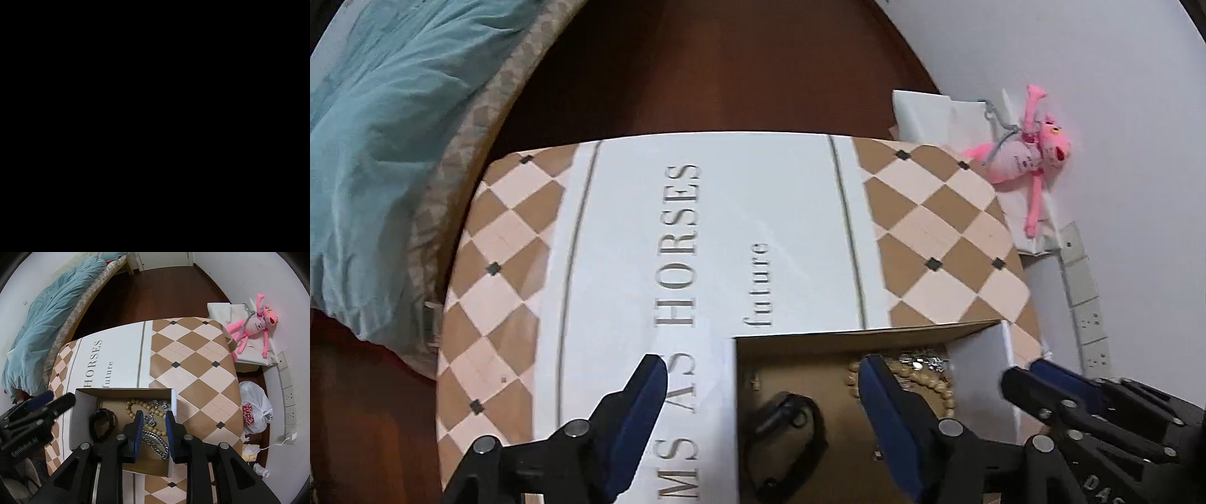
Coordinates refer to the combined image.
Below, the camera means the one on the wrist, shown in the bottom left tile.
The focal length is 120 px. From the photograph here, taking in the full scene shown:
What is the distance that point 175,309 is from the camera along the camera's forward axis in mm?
892

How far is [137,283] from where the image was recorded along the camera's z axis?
1194 millimetres

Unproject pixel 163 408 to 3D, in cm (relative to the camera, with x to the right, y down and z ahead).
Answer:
(1.6, 4.5, 21.2)

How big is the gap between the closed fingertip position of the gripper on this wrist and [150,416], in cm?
8.8

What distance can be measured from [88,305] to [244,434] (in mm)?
1323

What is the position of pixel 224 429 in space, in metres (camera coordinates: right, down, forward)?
(0.128, 0.083, 0.180)

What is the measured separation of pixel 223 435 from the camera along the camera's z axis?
17.6cm

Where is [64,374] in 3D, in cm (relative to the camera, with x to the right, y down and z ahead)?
(-29.1, -2.9, 30.6)

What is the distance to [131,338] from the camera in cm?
28.4

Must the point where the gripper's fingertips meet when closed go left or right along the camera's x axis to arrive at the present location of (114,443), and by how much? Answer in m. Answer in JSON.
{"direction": "left", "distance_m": 0.028}

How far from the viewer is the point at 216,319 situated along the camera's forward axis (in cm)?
54.6

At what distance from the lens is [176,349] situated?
0.813 feet

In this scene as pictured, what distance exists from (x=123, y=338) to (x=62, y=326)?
0.462 m

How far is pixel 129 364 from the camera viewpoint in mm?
261

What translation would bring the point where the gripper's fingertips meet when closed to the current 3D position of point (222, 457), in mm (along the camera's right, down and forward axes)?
(41, 9, -75)

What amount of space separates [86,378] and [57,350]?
1.214 ft

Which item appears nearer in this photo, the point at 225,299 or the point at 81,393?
the point at 81,393

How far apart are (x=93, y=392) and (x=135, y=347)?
14.1 cm

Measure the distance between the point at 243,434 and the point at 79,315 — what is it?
2.898 feet

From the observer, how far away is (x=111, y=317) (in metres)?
1.025

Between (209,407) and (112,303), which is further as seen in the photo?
(112,303)

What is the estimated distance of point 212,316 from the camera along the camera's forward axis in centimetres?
56.4

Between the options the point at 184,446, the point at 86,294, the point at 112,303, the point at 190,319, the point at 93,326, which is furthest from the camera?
the point at 112,303

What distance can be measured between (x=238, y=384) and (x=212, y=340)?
0.115 m

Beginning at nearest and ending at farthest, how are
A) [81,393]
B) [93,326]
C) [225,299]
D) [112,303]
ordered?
[81,393], [225,299], [93,326], [112,303]

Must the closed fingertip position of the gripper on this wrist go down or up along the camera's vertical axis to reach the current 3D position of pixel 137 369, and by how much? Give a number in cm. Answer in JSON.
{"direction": "up", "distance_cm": 6.7}
